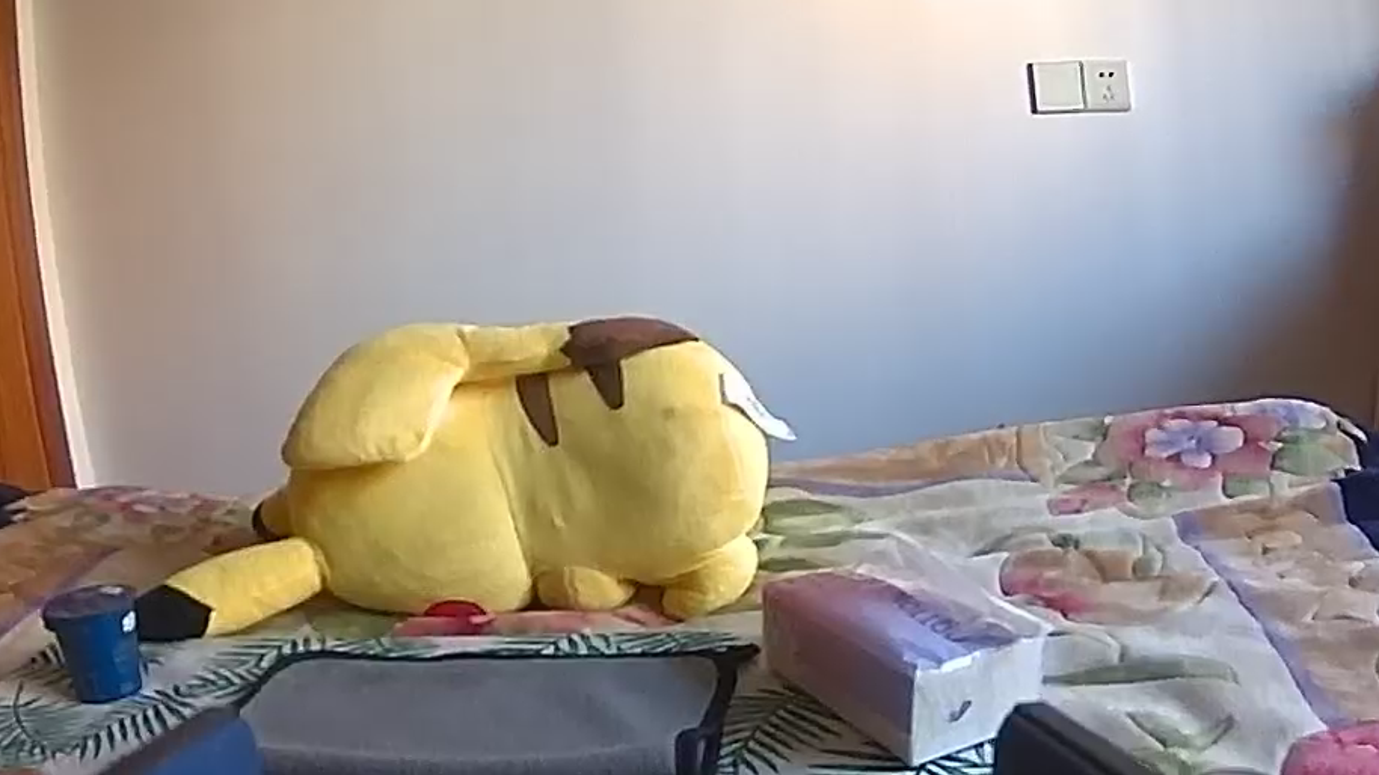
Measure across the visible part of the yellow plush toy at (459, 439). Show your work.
True size: about 21.5 cm
Opposite edges: (455, 326), (467, 600)
Apparent size = sqrt((467 - 455)^2 + (600 - 326)^2) = 274 px
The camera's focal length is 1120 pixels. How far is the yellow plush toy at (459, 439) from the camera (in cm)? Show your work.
Distance = focal length * true size / apparent size = 1120 * 21.5 / 274 = 87.9 cm
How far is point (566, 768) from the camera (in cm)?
52.0
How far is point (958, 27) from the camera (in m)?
1.659
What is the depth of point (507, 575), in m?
0.843
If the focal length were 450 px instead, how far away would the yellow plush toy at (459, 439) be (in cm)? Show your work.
Distance = focal length * true size / apparent size = 450 * 21.5 / 274 = 35.3 cm
